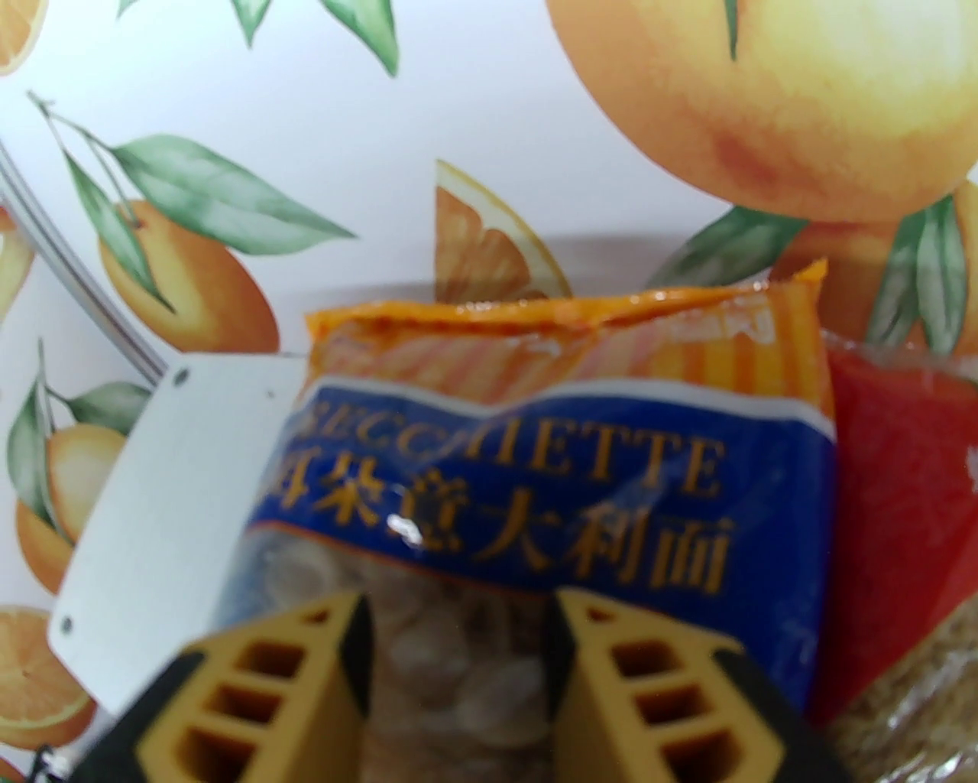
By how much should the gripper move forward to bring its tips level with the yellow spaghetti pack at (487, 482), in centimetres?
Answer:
2.8 cm
